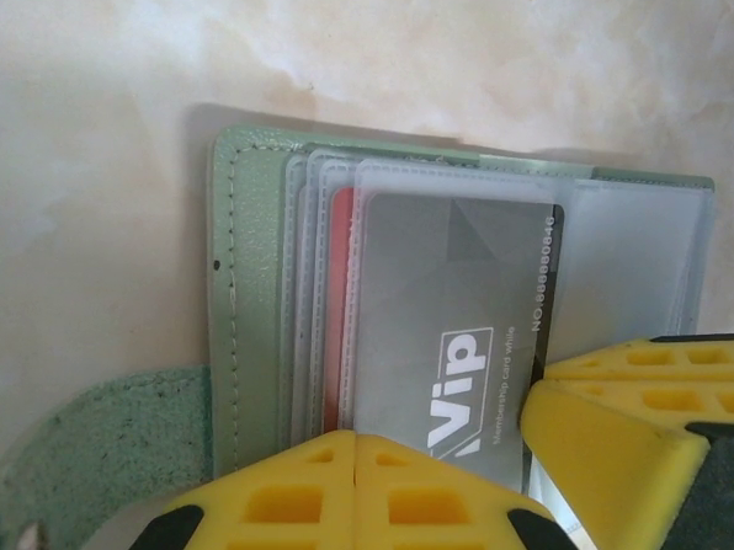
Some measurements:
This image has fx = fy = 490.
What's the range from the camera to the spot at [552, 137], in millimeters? 125 mm or so.
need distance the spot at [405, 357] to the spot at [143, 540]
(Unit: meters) I'd say 0.056 m.
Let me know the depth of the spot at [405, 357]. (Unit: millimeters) About 96 mm.
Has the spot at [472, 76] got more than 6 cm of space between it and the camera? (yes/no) yes
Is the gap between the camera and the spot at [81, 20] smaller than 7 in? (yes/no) yes
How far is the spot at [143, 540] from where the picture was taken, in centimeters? About 5.4 cm from the camera.
